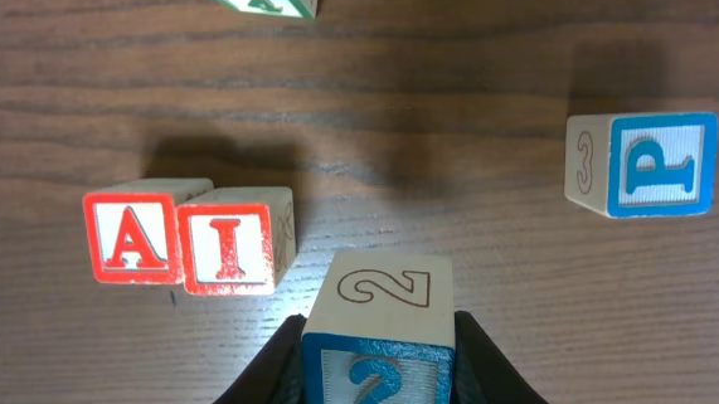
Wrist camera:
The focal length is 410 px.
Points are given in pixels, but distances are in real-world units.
- How distant is the spot at <151, 52> from the spot at <414, 34>?
- Around 96 millimetres
- How distant is the spot at <108, 222> from the spot at <526, 228>?
- Around 144 millimetres
- How distant is the spot at <600, 247> from the spot at <231, 71>?
- Around 152 millimetres
- Estimate the distance between the camera and the spot at <108, 222>.
- Around 131 millimetres
